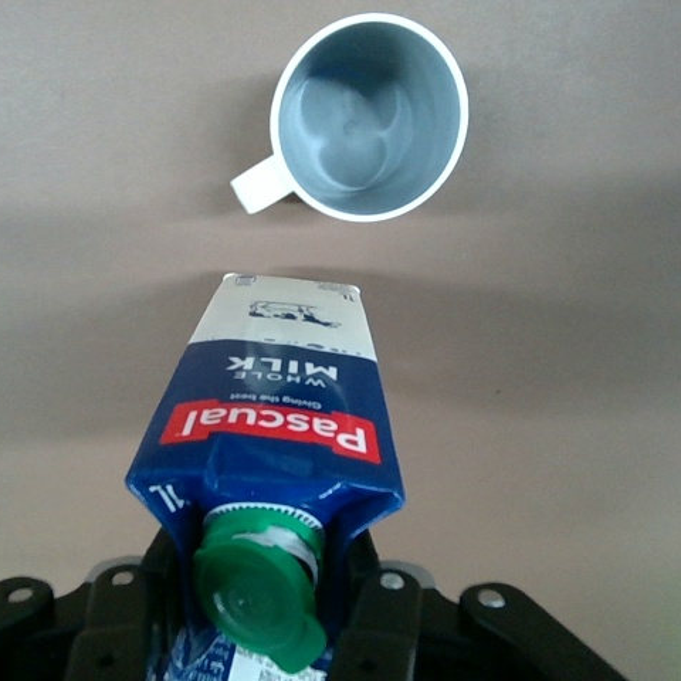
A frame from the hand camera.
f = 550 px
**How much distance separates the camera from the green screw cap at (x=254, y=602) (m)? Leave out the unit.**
0.124

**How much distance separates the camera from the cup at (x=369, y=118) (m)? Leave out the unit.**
0.316

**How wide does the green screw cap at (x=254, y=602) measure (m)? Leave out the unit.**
0.029

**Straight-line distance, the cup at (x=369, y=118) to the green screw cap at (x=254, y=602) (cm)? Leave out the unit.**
27.4

